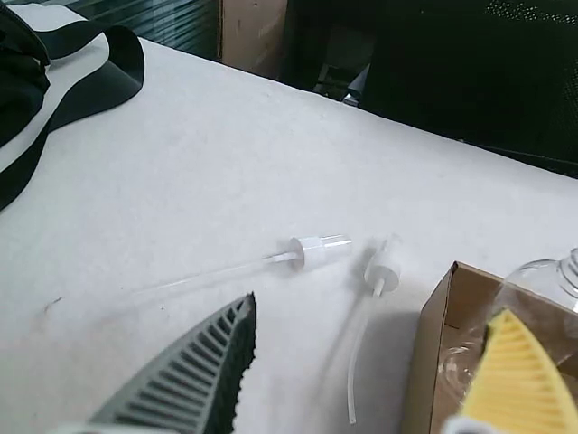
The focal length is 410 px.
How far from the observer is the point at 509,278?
0.629ft

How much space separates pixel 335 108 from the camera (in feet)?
1.42

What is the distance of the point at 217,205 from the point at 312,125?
0.15m

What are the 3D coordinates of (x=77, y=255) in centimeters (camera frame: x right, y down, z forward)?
(-13.4, 2.4, 25.8)

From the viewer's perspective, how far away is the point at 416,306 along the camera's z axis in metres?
0.27

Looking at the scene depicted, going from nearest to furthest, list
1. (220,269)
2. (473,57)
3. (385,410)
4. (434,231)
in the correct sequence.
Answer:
1. (385,410)
2. (220,269)
3. (434,231)
4. (473,57)

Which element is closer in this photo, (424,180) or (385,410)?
(385,410)

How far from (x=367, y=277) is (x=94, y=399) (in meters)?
0.18

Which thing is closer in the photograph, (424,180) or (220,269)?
(220,269)

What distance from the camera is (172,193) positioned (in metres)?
0.31

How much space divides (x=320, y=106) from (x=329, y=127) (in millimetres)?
39

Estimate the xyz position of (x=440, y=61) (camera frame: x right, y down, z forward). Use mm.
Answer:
(191, -200, 524)

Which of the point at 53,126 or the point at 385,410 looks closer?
the point at 385,410

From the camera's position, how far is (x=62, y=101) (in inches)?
12.98

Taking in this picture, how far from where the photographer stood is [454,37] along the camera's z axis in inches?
19.53

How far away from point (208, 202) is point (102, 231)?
75 millimetres

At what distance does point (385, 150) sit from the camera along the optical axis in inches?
15.47

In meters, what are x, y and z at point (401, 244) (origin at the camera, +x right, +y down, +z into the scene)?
(0.084, 0.020, 0.309)

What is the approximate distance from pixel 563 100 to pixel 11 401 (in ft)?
1.99

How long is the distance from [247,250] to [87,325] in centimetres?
10.6

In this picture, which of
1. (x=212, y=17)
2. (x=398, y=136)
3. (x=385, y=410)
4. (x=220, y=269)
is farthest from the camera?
(x=212, y=17)

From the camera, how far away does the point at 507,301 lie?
0.19 m

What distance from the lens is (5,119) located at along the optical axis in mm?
303
